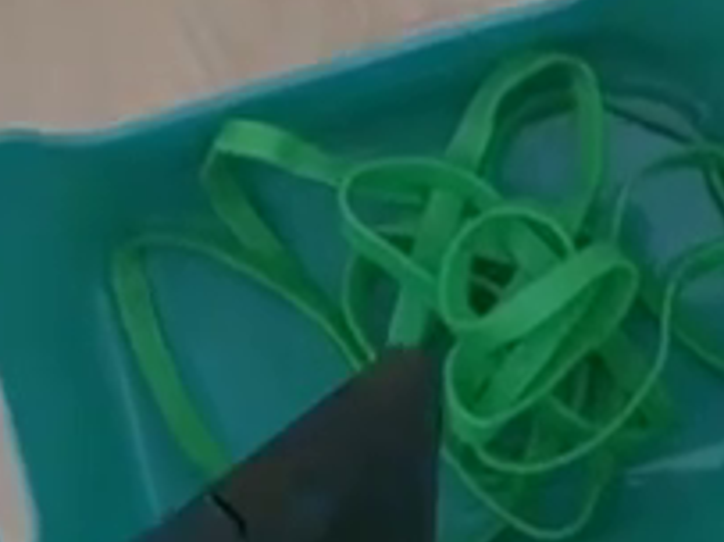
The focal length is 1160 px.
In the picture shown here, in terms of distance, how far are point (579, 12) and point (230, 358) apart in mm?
100

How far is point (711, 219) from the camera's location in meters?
0.218

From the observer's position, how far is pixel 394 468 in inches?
3.25

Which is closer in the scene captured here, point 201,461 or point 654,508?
point 654,508

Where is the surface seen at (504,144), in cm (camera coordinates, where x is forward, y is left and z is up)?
(21.6, -2.7, 2.4)

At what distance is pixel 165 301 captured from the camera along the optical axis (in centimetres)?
24.3

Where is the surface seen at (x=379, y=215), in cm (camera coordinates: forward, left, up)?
(22.0, -0.4, 1.1)

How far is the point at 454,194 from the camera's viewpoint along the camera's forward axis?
21.2cm

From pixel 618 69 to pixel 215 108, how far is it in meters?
0.074

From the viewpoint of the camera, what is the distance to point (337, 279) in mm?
232

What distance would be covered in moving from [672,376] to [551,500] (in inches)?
1.32

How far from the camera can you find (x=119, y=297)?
0.240 meters

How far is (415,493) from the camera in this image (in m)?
0.089

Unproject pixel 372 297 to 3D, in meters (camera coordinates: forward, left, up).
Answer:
(0.228, -0.003, -0.005)

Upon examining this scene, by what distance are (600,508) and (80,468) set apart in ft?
0.320

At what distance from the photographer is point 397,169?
210 mm

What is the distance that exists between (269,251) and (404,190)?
0.034m

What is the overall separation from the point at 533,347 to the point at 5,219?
93 mm

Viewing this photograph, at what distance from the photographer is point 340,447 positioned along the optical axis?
0.083 meters

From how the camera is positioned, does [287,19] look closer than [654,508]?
No
